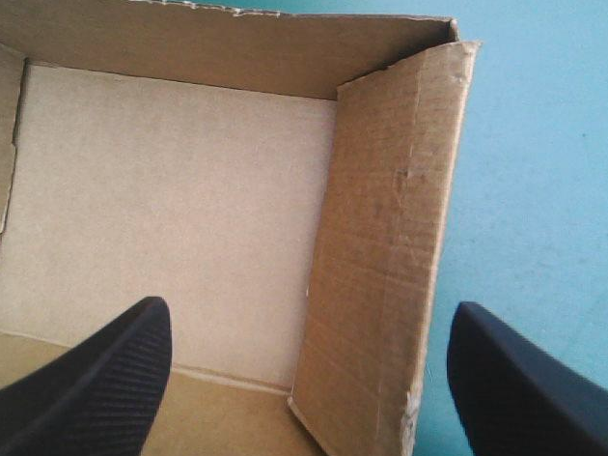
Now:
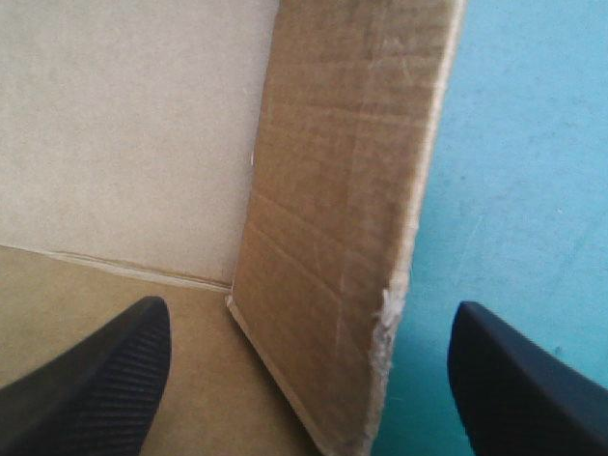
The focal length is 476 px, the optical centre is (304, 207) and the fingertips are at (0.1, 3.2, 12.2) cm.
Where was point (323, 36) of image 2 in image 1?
[360, 220]
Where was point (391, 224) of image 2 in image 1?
[409, 350]
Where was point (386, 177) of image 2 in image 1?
[405, 319]
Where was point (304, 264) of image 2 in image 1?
[351, 373]
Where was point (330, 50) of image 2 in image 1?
[365, 230]
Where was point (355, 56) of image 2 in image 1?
[382, 239]
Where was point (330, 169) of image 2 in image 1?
[368, 309]
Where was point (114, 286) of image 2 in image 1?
[197, 388]
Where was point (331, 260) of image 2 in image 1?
[371, 372]
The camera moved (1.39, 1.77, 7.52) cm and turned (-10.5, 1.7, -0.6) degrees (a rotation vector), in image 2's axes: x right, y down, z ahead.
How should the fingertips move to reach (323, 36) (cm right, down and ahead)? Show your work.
In image 1: (360, 220)
Lens distortion: small
With the camera's turn undone = (360, 220) rotated by (10.5, -1.7, 0.6) degrees = (347, 133)
Shift in y = 133 - 36 = 97 px
Pixels from centre = 133 - 207 = -74 px
Depth = (focal length × move down - pixels from centre × move ahead) / shift = (476 × 1.77 - (-74) × 7.52) / 97 = (842.52 - (-556.48)) / 97 = 1399 / 97 = 14.4 cm
Right of the camera = (x - centre x) × depth / focal length = (323 - 304) × 14.4 / 476 = 0.6 cm
Down from the camera = (y - centre y) × depth / focal length = (36 - 207) × 14.4 / 476 = -5.2 cm
Offset = (right, down, depth) - fingertips = (0.6, -5.2, 14.4) - (0.1, 3.2, 12.2) = (0.5, -8.4, 2.2) cm
If I closed now, would that point be between the fingertips? no
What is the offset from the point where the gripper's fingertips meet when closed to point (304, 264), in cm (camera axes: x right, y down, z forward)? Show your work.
In image 1: (351, 373)
Lens distortion: small
With the camera's turn undone = (351, 373) rotated by (10.5, -1.7, 0.6) degrees = (334, 280)
Shift in x = 334 - 304 = 30 px
Pixels from centre = 334 - 304 = 30 px
Depth = (focal length × move right - pixels from centre × move ahead) / shift = (476 × 1.39 - 30 × 7.52) / 30 = (661.64 - 225.6) / 30 = 436.04 / 30 = 14.5 cm
Right of the camera = (x - centre x) × depth / focal length = (304 - 304) × 14.5 / 476 = 0.0 cm
Down from the camera = (y - centre y) × depth / focal length = (264 - 207) × 14.5 / 476 = 1.7 cm
Offset = (right, down, depth) - fingertips = (0.0, 1.7, 14.5) - (0.1, 3.2, 12.2) = (-0.1, -1.5, 2.3) cm
If I closed now, would that point be between the fingertips? no
